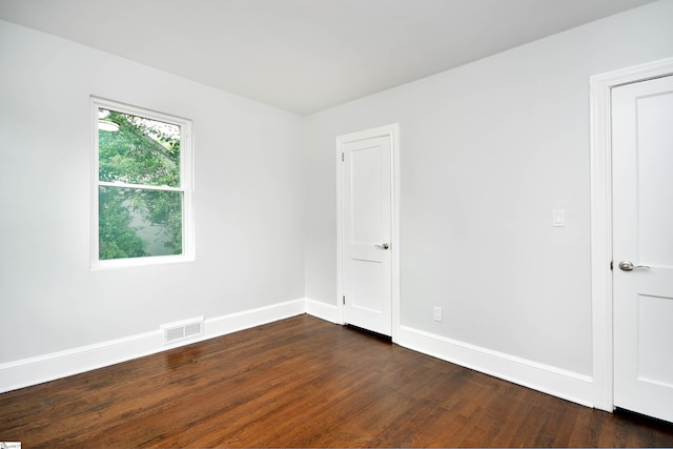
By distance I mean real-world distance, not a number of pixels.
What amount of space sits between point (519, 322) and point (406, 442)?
1.42m

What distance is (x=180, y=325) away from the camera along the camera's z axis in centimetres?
338

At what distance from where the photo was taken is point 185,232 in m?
3.53

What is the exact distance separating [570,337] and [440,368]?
1.06m

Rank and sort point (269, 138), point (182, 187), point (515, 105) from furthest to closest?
point (269, 138) → point (182, 187) → point (515, 105)

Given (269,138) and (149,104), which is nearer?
(149,104)

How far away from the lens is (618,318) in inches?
89.5

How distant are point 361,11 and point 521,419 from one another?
2.98 meters

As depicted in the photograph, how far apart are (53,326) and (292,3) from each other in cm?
312

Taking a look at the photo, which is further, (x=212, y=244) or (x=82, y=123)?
(x=212, y=244)

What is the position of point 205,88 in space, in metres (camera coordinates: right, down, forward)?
(-1.44, -1.49, 3.58)

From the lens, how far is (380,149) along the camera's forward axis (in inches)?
146

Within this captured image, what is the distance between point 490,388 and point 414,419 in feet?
2.62

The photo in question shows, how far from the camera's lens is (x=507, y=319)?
2.77 metres

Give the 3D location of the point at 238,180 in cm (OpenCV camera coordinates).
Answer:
(-118, -53, 390)

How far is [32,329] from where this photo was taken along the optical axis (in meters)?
2.58

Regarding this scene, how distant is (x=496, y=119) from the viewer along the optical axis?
2.83 metres

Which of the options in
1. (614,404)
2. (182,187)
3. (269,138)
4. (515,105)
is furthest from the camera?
(269,138)

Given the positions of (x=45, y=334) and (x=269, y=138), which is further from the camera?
(x=269, y=138)

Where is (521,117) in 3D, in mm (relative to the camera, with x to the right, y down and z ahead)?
(1523, -885, 2689)

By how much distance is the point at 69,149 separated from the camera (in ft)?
9.05

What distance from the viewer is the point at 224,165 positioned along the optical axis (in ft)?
12.4

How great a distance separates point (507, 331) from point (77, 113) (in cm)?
411
